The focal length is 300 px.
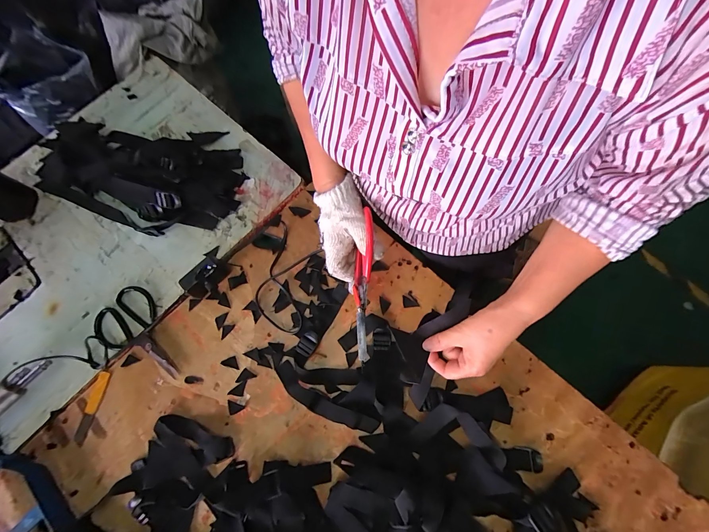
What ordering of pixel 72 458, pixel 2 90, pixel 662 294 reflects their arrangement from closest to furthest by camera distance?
pixel 72 458
pixel 2 90
pixel 662 294

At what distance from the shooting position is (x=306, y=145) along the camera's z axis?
0.421 meters

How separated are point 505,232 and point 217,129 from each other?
595 mm

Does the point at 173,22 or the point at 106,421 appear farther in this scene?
the point at 173,22

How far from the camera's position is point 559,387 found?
469 millimetres

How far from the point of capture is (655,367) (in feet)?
3.546

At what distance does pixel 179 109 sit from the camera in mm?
658

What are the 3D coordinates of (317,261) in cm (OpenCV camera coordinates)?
(-6.7, -0.8, 54.9)

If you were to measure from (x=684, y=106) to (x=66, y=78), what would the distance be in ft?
5.176

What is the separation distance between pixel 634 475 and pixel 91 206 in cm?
101.1

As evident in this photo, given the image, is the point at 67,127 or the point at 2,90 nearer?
the point at 67,127

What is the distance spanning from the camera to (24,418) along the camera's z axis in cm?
47.0

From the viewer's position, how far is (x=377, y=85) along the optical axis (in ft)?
0.758

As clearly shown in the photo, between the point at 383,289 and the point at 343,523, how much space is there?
0.333m

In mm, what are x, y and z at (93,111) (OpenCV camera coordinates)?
(-573, -338, 662)

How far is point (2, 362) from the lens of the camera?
0.494 metres

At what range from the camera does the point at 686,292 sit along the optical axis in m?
1.234

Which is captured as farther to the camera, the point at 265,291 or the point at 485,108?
the point at 265,291

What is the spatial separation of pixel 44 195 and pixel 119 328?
0.319m

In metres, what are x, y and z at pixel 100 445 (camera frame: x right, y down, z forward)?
(-0.392, 0.276, 0.465)

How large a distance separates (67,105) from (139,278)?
955 mm

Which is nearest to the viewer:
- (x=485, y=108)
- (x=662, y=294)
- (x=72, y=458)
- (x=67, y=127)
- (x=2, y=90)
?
(x=485, y=108)

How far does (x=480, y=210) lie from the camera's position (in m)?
0.265
